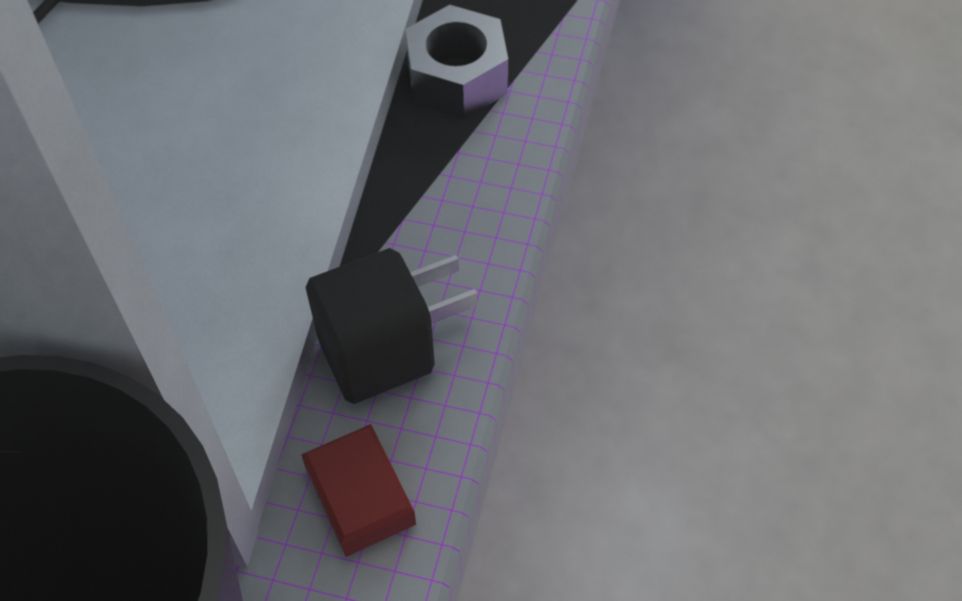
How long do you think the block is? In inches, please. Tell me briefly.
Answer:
About 1.2 in.
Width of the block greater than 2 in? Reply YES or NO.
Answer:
NO.
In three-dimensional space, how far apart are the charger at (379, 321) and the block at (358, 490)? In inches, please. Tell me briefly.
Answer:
Around 1.8 in.
